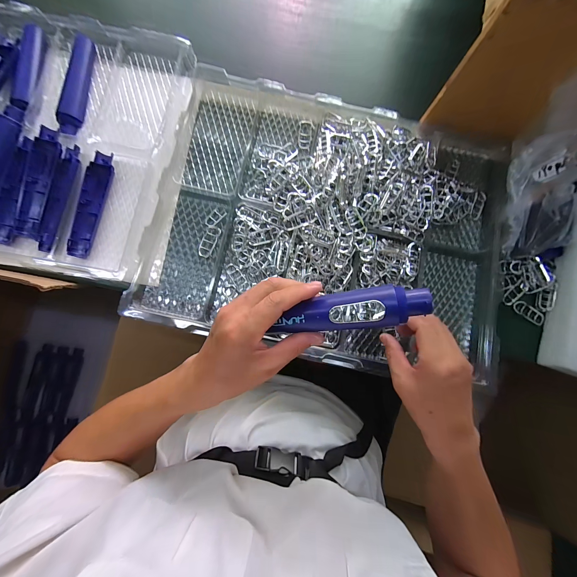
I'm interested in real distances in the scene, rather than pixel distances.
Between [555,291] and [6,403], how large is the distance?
123.7 centimetres

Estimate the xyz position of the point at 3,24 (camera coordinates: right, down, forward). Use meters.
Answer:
(-0.503, -0.466, 0.454)

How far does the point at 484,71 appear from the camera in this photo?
1.176ft

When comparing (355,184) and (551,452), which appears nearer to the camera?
(355,184)

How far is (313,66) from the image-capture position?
547mm

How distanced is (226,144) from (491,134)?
0.454 m

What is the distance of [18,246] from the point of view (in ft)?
1.304

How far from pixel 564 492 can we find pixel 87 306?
60.14 inches

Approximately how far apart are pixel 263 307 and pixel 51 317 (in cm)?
79.2

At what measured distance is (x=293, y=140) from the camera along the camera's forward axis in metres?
0.452

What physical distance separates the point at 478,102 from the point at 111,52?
2.050 feet

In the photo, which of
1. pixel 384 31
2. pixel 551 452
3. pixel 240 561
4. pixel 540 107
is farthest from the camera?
pixel 551 452

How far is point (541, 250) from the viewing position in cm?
42.3

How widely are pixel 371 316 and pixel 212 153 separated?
1.270 ft

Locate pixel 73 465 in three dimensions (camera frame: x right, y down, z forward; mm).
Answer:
(-239, 197, 285)

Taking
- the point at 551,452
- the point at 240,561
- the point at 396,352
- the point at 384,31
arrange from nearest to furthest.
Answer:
the point at 240,561, the point at 396,352, the point at 384,31, the point at 551,452

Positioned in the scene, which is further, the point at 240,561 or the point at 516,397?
the point at 516,397

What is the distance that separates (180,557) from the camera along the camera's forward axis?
215 millimetres

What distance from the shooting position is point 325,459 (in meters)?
0.349

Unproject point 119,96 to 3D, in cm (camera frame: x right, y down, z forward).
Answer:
(-29.2, -33.1, 44.3)

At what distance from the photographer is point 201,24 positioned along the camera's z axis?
54.4 centimetres

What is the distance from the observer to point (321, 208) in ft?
1.302

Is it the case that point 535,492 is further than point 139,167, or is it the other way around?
point 535,492
